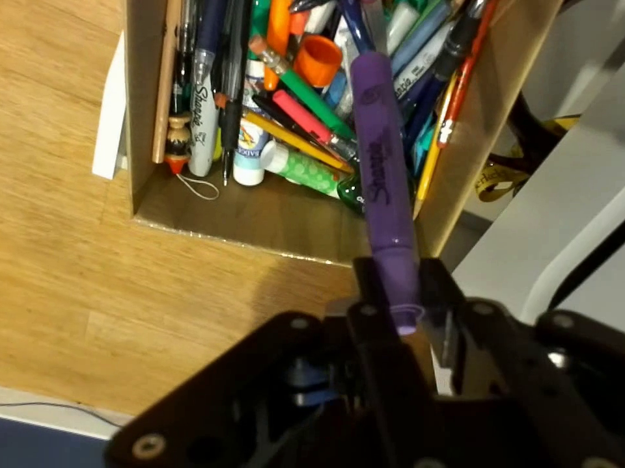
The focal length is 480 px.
depth from camera for pixel x=593, y=433
Measure in mm.
Somewhere near 74 millimeters.
Compute the depth of the purple marker at x=385, y=155 in camera coordinates. Measure in mm.
178 millimeters or so.
Determine whether the box at x=258, y=220 is positioned at a distance of less than 400 millimeters from the camera.
yep
Camera distance of pixel x=523, y=325? Measure in mm.
Around 127 millimeters.
i need the depth for pixel x=6, y=257
Measure in mm.
I'd say 1090 millimeters.
Depth reading at pixel x=409, y=56? Measure in mm.
291 millimeters, roughly.
Depth of pixel x=338, y=149 from the viewer? Measure in mm.
About 309 millimeters.
From the camera, how far is pixel x=62, y=269? Measure in mm.
That's 1102 millimeters.
